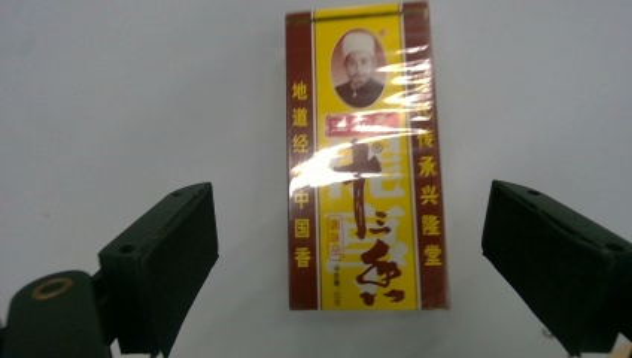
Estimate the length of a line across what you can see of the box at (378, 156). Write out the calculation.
Real span ~ 5.7 cm
Edge pixels: (288, 160), (438, 155)
Span in pixels = sqrt((438 - 288)**2 + (160 - 155)**2) = 150 px
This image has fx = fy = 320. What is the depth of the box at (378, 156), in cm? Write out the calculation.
Depth = focal length * real span / span in pixels = 320 * 5.7 / 150 = 12.2 cm
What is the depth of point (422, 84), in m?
0.125
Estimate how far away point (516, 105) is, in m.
0.142
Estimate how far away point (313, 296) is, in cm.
11.9
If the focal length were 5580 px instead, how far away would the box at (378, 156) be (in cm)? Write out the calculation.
Depth = focal length * real span / span in pixels = 5580 * 5.7 / 150 = 212.0 cm
